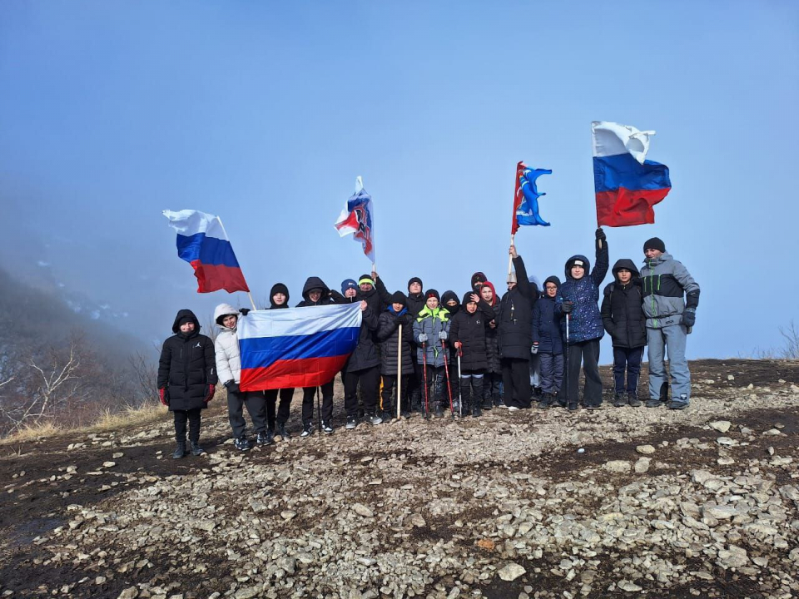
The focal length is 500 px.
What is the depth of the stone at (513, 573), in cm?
441.0
